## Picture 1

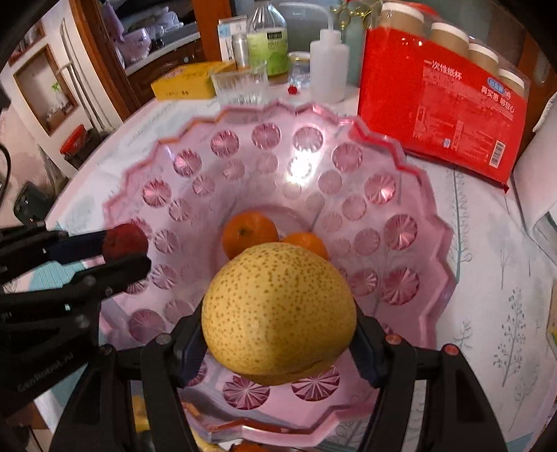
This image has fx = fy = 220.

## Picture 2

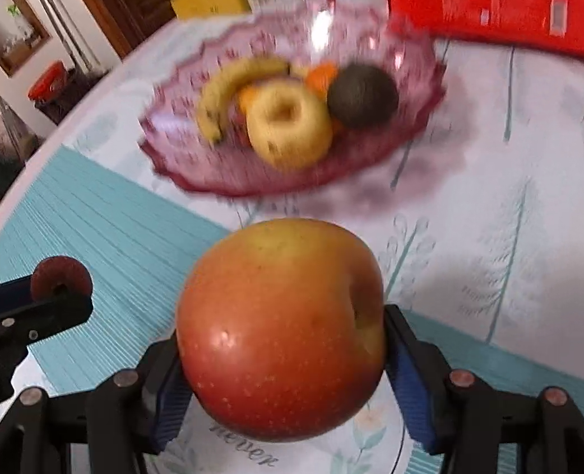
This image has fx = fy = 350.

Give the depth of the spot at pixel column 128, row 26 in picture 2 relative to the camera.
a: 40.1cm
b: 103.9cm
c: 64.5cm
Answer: b
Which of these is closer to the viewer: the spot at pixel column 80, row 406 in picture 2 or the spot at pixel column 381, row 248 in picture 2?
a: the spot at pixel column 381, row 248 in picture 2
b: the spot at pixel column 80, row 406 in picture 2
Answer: b
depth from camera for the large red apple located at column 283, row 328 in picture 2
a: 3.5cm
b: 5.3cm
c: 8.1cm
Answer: c
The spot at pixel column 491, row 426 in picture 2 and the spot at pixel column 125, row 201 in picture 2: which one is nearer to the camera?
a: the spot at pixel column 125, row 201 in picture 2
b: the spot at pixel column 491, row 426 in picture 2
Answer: b
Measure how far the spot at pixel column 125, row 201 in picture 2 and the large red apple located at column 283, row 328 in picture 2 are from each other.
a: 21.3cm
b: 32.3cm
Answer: b
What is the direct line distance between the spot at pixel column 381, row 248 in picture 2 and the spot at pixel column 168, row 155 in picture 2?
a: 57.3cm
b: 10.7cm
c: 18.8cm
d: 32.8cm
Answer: c
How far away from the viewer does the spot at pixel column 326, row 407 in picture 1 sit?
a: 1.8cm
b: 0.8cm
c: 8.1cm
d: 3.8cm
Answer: c
